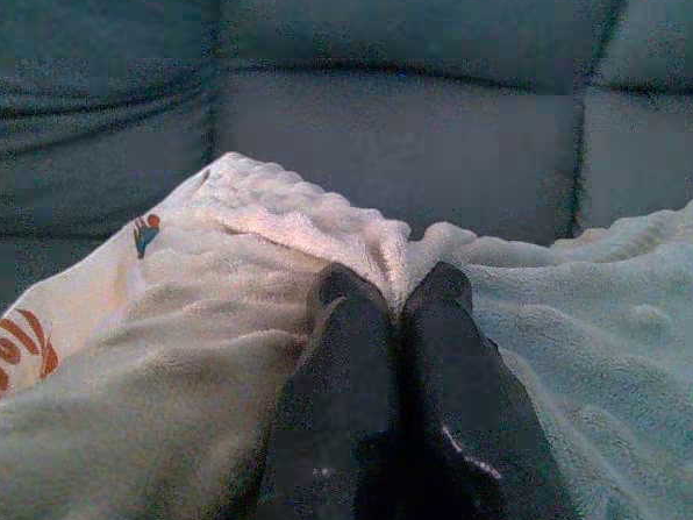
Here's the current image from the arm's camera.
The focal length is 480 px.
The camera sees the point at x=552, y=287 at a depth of 11.5 cm.
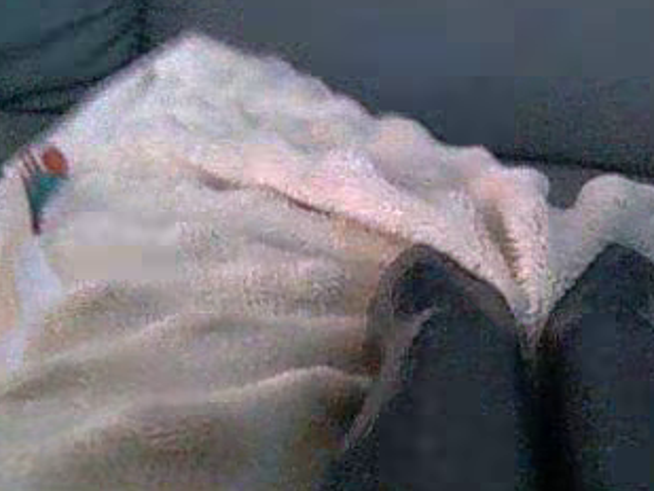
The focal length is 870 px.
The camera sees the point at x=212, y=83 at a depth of 18.9 cm.
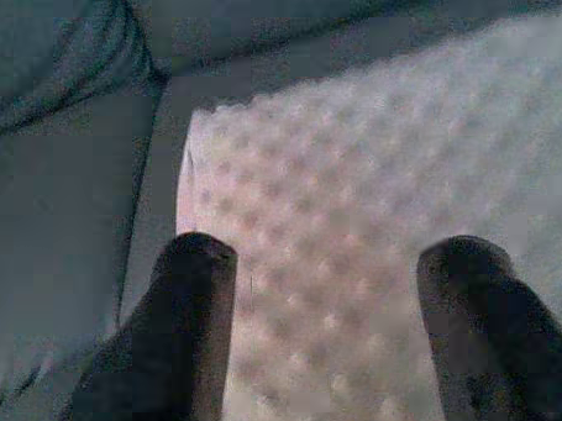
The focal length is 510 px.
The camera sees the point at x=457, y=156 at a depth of 19.1 cm.
